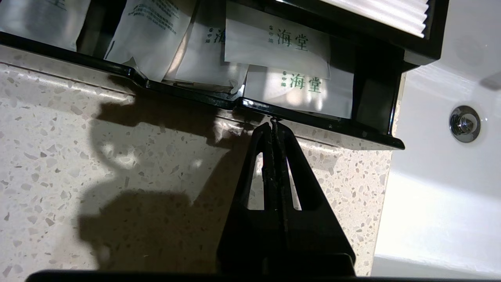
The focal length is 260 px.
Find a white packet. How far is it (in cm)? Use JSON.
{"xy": [270, 42], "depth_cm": 13.4}
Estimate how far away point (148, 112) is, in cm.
15.3
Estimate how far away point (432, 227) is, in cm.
35.4
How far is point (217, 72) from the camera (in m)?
0.135
